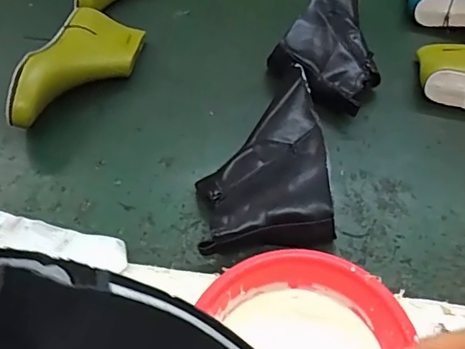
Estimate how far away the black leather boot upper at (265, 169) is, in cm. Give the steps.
Edges: (302, 71), (302, 247)
Real span ~ 20.3 cm
Span in pixels = 247 - 71 = 176 px
Focal length ~ 500 px
Depth = focal length * real span / span in pixels = 500 * 20.3 / 176 = 57.7 cm
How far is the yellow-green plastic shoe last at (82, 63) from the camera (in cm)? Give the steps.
Edges: (14, 126), (122, 23)
Real span ~ 20.0 cm
Span in pixels = sqrt((122 - 14)**2 + (126 - 23)**2) = 149 px
Depth = focal length * real span / span in pixels = 500 * 20.0 / 149 = 67.1 cm
